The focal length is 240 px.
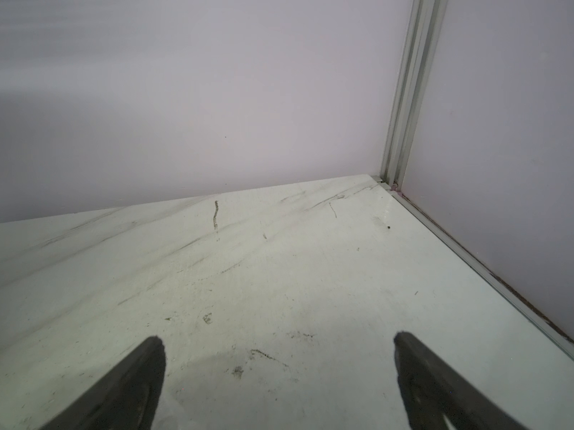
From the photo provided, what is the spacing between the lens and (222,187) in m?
0.430

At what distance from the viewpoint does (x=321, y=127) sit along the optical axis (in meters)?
0.413

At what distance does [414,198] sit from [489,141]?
15.5 centimetres

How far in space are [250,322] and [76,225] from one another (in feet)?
1.012

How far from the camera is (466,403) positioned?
0.063 meters

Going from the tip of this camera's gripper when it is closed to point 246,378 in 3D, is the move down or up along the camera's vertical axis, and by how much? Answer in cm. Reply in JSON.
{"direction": "down", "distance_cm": 6.8}

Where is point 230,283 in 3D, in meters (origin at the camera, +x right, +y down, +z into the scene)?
(-0.062, 0.068, 0.258)

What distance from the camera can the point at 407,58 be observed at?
0.378m

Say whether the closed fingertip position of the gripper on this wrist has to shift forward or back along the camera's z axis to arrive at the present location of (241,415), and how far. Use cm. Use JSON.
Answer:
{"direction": "forward", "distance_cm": 7.2}

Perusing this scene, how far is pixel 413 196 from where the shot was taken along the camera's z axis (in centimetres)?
45.4

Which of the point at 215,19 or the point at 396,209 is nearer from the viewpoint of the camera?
the point at 215,19

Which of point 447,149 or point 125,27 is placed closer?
point 125,27

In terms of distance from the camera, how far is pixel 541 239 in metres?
0.273

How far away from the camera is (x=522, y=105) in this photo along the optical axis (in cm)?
27.0

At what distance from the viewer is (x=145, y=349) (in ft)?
0.278

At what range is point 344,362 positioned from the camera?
19.7 centimetres

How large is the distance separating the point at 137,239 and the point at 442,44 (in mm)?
493

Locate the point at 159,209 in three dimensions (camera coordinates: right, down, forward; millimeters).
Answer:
(-202, -9, 371)

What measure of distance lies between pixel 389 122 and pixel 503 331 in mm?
332

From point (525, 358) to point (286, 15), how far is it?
0.420 metres

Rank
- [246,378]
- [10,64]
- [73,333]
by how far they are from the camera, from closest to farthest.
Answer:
[246,378] < [73,333] < [10,64]

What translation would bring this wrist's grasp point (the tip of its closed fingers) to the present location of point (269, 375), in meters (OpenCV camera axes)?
(-0.010, 0.067, 0.093)

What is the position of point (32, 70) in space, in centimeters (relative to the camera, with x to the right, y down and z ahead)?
(-32.3, -17.1, 28.6)

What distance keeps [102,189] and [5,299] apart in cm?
18.7

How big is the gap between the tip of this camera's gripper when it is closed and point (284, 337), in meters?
0.127

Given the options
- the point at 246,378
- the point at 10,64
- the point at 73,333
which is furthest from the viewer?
the point at 10,64
